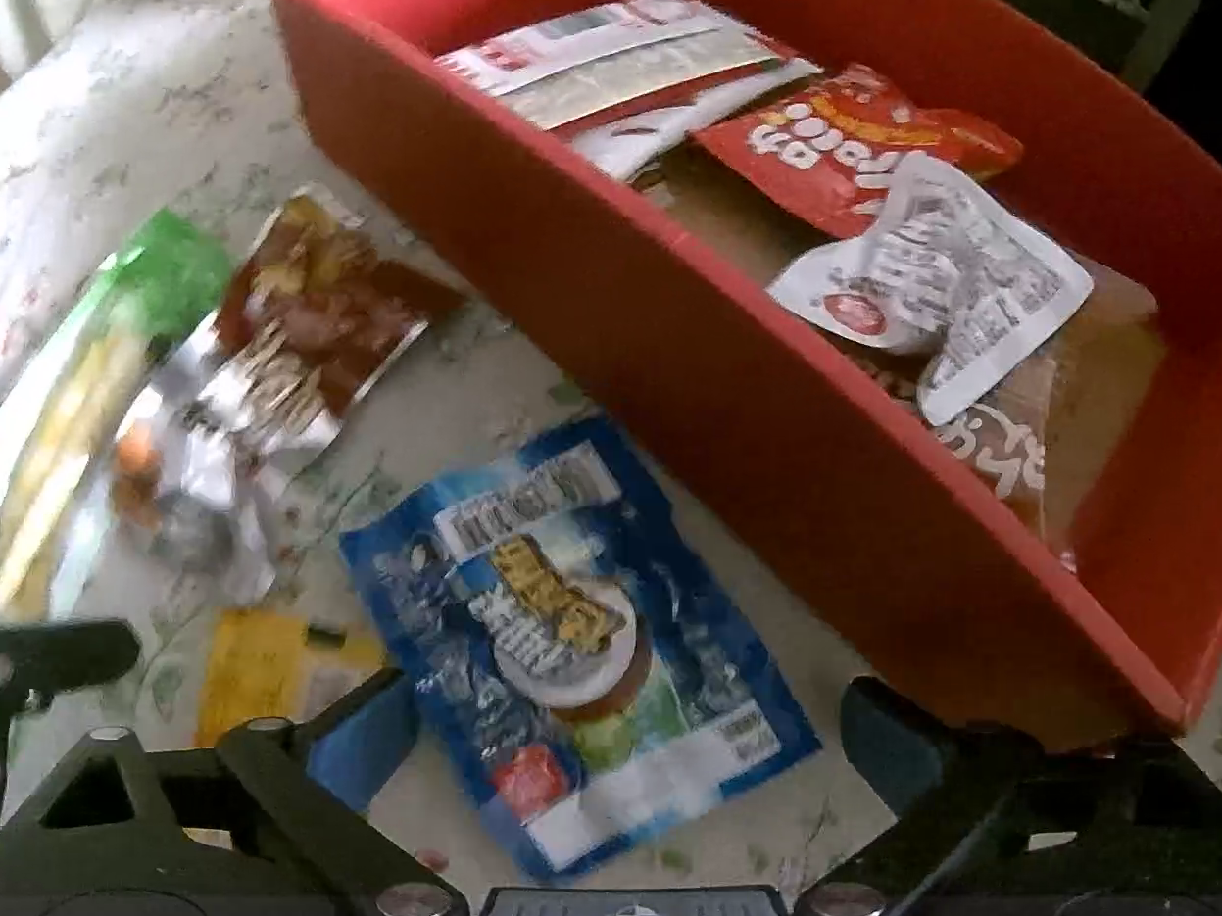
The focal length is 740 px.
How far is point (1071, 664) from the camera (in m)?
0.10
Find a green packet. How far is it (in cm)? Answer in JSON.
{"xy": [46, 449], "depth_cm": 15.8}
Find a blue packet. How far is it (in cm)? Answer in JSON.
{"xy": [596, 687], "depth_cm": 15.1}
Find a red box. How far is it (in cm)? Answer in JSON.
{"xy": [846, 497], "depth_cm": 12.9}
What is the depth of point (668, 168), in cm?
21.3
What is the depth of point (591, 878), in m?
0.16
